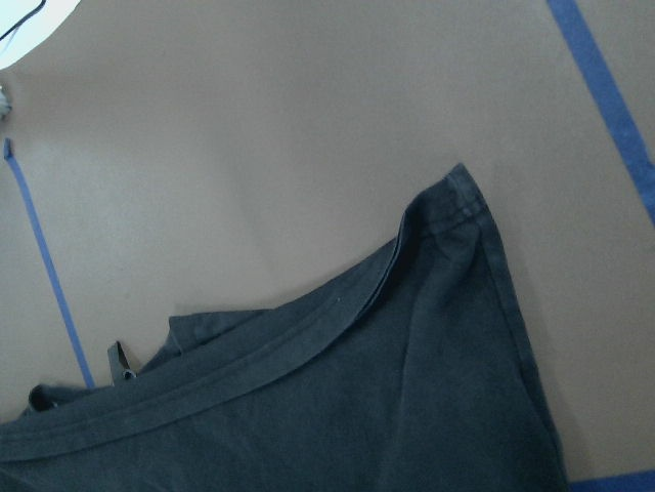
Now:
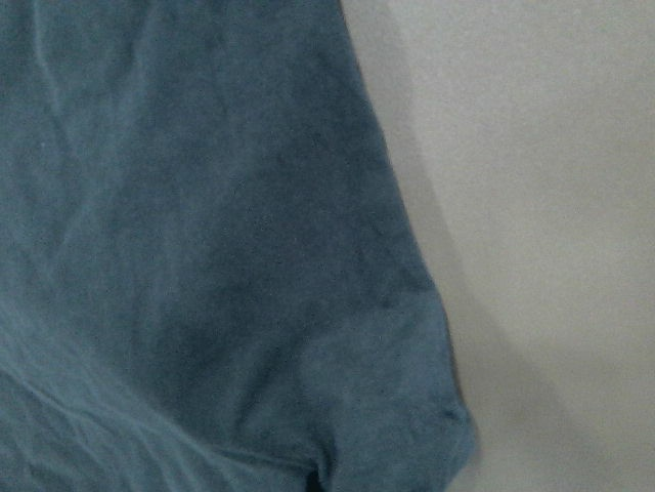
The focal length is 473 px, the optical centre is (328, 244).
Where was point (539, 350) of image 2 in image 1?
out of view
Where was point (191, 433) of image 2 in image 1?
out of view
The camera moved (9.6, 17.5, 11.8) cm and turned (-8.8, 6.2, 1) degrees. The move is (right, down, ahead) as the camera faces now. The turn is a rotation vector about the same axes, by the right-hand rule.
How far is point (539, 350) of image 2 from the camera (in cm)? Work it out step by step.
Match in image 1: out of view, so can't triangulate
Depth ≈ 13.6 cm
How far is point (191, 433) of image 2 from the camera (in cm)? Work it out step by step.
Match in image 1: out of view, so can't triangulate
Depth ≈ 16.8 cm
